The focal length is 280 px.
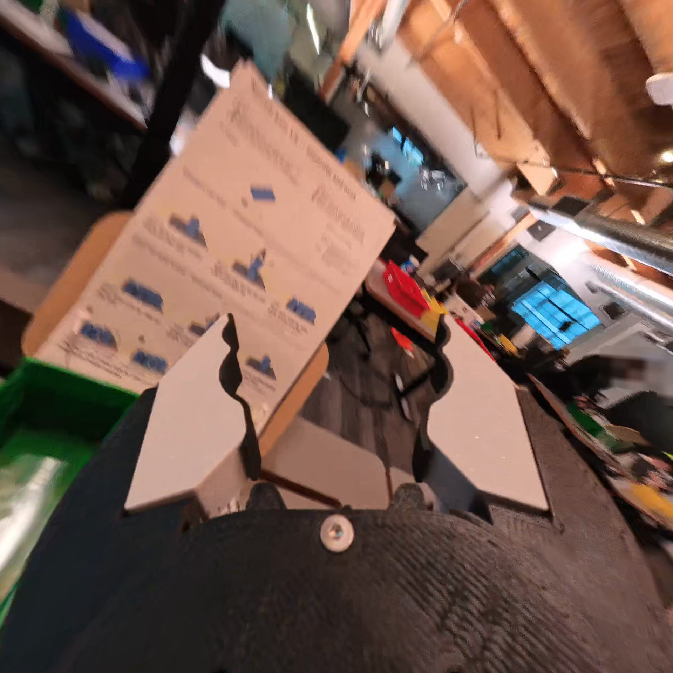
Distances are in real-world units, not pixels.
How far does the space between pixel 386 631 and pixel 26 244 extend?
1938 mm

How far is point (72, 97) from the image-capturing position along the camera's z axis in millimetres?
1237

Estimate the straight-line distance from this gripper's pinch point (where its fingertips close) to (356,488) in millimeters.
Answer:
640

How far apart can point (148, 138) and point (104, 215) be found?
5.303 feet

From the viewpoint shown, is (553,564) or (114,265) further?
(114,265)

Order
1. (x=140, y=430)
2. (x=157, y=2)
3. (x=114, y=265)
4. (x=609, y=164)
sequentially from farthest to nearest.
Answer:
(x=609, y=164), (x=157, y=2), (x=114, y=265), (x=140, y=430)

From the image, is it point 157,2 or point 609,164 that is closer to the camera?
point 157,2

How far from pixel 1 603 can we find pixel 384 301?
162.1 cm

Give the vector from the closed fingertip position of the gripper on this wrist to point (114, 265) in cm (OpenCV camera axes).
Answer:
(-26.9, -7.2, 18.9)

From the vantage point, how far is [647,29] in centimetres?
203.1

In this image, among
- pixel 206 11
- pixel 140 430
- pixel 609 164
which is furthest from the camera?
pixel 609 164

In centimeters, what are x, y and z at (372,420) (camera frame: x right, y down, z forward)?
(27.4, 64.1, 215.6)

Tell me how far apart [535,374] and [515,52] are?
4.278 meters

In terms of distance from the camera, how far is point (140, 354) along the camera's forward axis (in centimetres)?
36.9

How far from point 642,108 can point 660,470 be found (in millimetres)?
4409

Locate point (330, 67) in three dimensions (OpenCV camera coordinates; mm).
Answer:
(-98, -4274, 4491)

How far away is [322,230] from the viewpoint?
0.414 meters

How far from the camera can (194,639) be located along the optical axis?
1.52 inches

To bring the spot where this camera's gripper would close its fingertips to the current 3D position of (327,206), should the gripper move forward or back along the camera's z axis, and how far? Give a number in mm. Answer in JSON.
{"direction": "forward", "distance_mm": 261}

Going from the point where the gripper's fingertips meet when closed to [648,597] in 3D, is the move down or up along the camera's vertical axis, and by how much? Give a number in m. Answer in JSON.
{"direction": "down", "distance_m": 0.057}

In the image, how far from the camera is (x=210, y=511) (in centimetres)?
6.4

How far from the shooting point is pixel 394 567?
46 mm

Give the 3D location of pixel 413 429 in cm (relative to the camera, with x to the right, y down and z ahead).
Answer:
(67.2, 80.9, 246.5)

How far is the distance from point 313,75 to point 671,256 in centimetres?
546.3

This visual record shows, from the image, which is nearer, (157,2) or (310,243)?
(310,243)

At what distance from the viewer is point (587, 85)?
3064 mm

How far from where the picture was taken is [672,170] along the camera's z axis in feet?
10.571
